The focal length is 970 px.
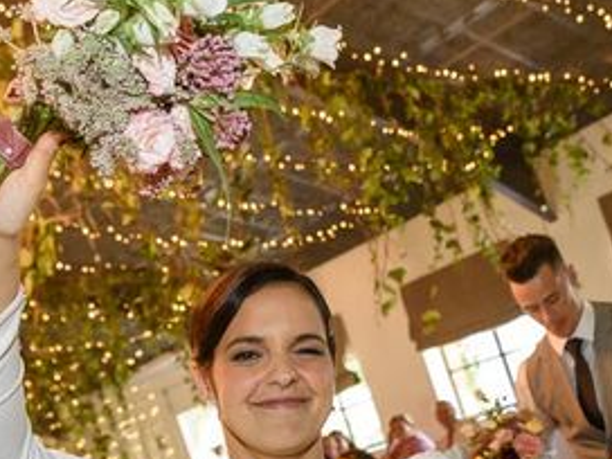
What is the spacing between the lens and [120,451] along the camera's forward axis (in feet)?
52.2

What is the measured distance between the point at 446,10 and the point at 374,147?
44.1 inches

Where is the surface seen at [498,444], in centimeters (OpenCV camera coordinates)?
(63, 70, 310)

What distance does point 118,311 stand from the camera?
29.9 feet

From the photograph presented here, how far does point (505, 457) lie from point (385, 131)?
5.44 m

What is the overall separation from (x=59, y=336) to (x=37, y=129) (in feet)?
29.1

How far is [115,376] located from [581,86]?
5371 mm

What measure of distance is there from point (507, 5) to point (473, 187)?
6.28 feet

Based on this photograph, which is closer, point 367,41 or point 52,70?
point 52,70

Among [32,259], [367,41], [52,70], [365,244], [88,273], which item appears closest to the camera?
[52,70]

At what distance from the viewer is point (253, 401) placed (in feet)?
4.81

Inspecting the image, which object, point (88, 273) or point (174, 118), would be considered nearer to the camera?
point (174, 118)

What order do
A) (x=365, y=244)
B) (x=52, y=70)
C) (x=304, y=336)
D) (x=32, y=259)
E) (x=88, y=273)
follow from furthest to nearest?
(x=365, y=244)
(x=88, y=273)
(x=32, y=259)
(x=304, y=336)
(x=52, y=70)

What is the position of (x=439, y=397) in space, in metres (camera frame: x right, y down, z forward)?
(1.58, 1.99, 11.37)

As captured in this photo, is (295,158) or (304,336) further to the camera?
(295,158)

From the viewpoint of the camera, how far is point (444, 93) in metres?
7.77

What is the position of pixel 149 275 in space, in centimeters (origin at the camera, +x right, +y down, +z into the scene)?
(-138, 43, 906)

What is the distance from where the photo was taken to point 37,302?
28.3 feet

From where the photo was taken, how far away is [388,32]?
743 cm

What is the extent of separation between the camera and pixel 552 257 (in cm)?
306

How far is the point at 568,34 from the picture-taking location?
25.8 feet

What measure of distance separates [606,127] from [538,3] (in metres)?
2.15

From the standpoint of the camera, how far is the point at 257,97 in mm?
1401
